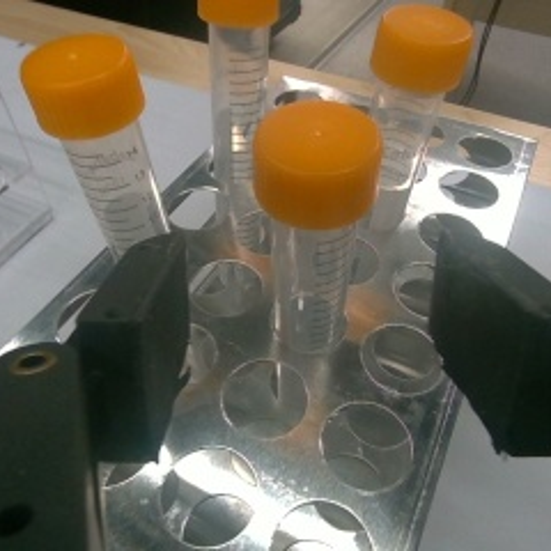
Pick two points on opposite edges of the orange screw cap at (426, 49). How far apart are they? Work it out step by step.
Actual size ≈ 2.0 cm
Opposite edges: (375, 37), (466, 59)
Size in pixels = √((466 − 375)² + (59 − 37)²) = 94 px
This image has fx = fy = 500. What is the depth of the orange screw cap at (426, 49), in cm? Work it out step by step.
Depth = focal length × actual size ÷ size in pixels = 500 × 2.0 ÷ 94 = 10.6 cm
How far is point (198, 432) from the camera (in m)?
0.104
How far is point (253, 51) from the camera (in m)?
0.132
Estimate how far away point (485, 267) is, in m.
0.086
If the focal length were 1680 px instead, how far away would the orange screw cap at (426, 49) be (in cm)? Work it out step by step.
Depth = focal length × actual size ÷ size in pixels = 1680 × 2.0 ÷ 94 = 35.7 cm
